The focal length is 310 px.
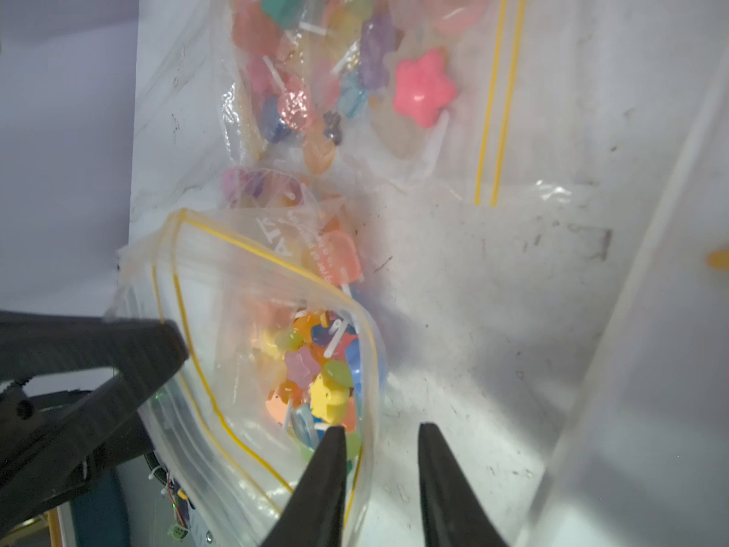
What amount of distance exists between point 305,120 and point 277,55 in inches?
1.47

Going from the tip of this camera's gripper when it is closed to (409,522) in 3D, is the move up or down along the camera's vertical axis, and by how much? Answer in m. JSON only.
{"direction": "down", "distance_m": 0.056}

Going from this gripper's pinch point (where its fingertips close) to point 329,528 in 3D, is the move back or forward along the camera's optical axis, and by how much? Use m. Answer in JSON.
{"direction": "back", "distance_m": 0.025}

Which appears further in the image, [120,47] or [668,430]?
[120,47]

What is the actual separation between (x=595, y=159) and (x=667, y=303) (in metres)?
0.040

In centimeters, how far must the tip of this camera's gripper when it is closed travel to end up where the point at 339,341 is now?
5.2

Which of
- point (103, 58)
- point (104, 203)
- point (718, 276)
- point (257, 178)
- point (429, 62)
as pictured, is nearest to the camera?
point (718, 276)

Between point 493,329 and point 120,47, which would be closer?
point 493,329

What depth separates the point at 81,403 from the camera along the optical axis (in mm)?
99

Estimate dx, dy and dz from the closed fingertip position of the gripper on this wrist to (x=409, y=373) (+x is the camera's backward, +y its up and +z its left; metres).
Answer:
(-0.038, 0.008, -0.015)

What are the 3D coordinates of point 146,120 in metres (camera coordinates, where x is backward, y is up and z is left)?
(-0.392, 0.179, 0.274)

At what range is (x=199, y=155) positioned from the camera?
28.2cm

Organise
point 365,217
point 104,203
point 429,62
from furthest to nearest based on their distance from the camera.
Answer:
point 104,203
point 365,217
point 429,62

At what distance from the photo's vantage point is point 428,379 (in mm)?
128

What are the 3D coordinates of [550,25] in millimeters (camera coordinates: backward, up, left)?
(-88, 70, -56)

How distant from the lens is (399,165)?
12.7cm

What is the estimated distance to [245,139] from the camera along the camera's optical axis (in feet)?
0.684

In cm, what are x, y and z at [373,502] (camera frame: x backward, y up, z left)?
(-15.5, -10.6, -0.5)

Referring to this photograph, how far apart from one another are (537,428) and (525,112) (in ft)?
0.315

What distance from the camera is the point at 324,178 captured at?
164mm

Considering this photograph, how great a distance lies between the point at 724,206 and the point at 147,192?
497mm

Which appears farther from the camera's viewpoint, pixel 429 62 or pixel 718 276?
pixel 429 62

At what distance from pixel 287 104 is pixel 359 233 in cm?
8.1

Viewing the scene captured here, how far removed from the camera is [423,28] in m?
0.109

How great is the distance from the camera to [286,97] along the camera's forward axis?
6.59 inches

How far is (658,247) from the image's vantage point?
0.075 metres

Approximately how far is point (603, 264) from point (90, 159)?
0.605 metres
